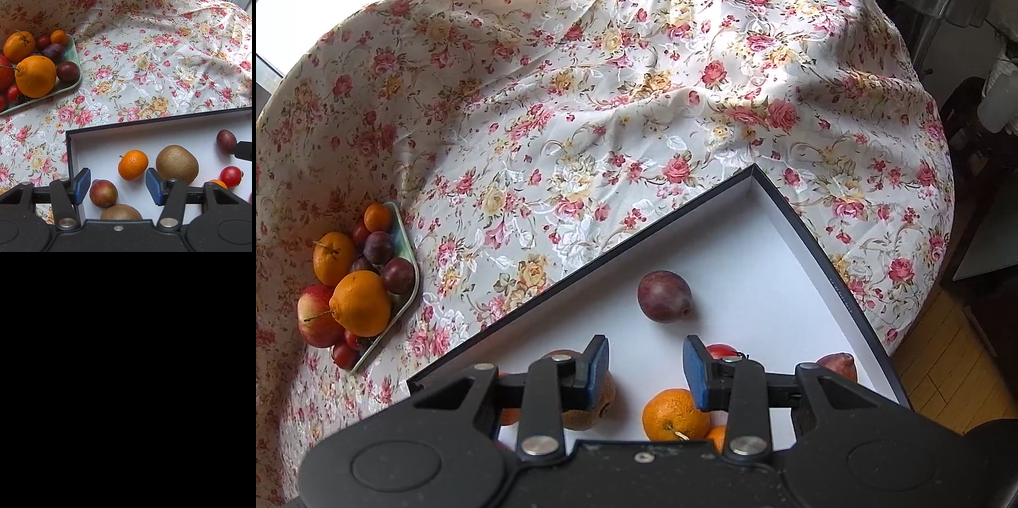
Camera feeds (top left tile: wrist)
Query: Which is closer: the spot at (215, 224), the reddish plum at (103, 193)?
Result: the spot at (215, 224)
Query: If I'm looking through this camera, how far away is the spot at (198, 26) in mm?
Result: 346mm
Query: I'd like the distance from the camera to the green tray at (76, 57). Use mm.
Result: 284mm
